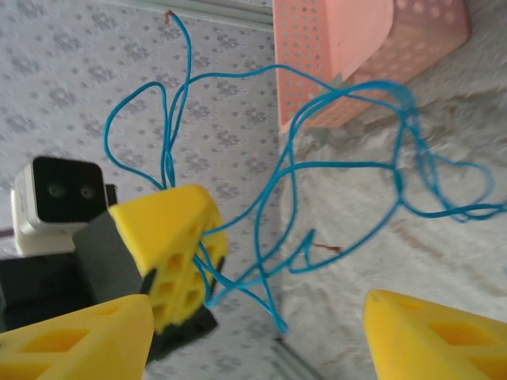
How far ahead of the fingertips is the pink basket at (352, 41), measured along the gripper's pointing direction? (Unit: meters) Approx. 0.359 meters.
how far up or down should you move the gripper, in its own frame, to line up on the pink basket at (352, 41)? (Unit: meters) Up by 0.077 meters.
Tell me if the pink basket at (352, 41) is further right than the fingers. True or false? true
